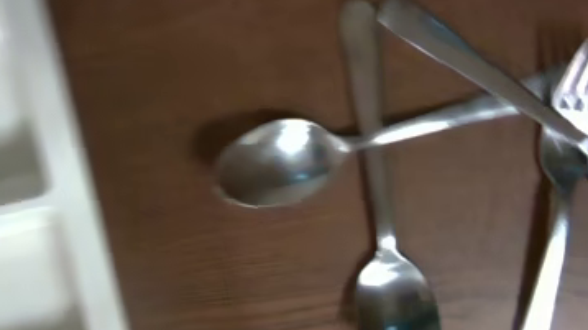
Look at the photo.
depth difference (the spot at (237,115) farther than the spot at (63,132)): 0.05 meters
